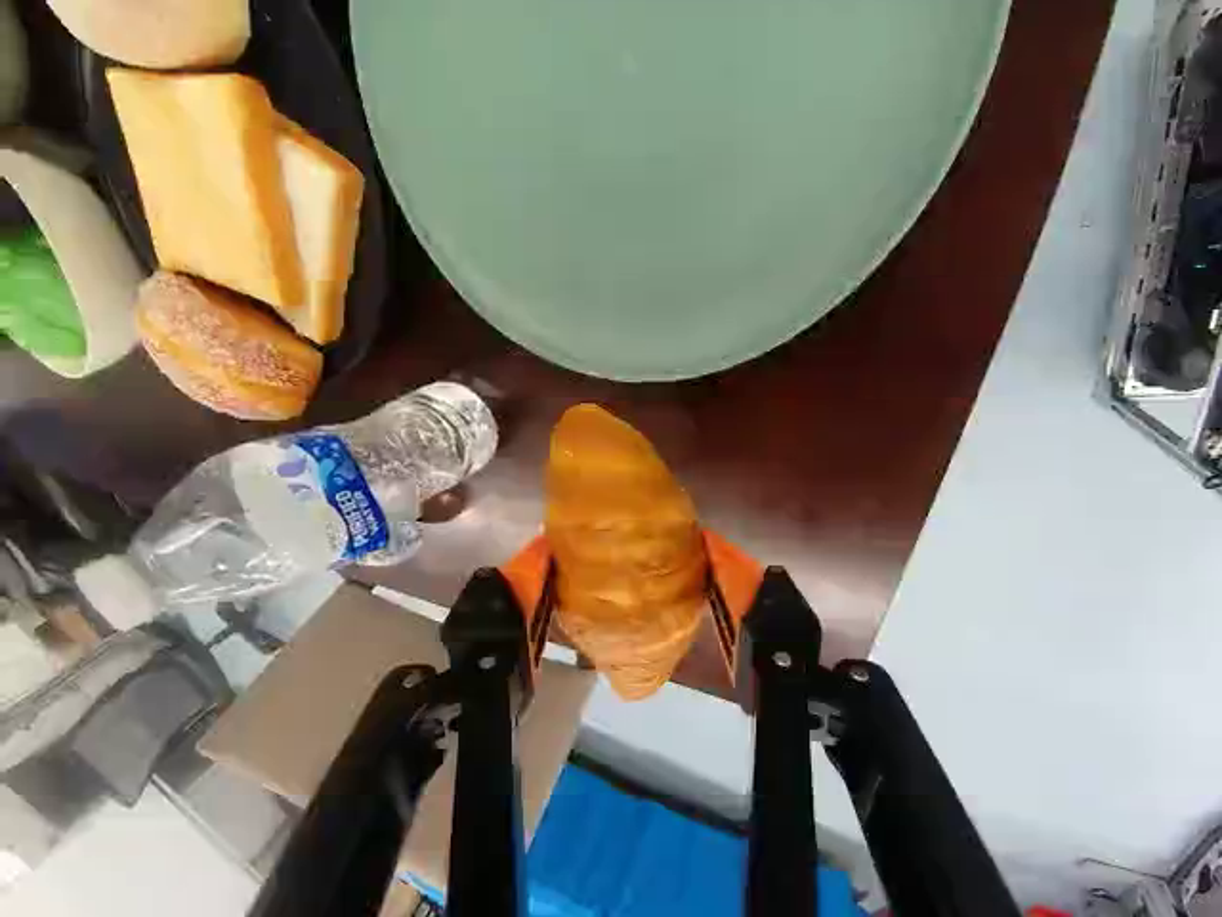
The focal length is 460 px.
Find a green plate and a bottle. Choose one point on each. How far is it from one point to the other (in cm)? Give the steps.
Green plate: pixel (655, 186), depth ≈ 19.5 cm
Bottle: pixel (273, 511), depth ≈ 18.9 cm
Difference in the image plane ≈ 21.2 cm
Depth difference = 19.5 - 18.9 = 0.6 cm
Straight-line distance = √(difference in the image plane² + depth difference²) = √(21.2² + 0.6²) = 21.2 cm
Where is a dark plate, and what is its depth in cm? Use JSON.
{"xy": [291, 56], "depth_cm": 22.6}
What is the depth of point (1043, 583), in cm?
92.3
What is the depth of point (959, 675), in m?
1.10
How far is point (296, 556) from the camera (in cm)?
19.5
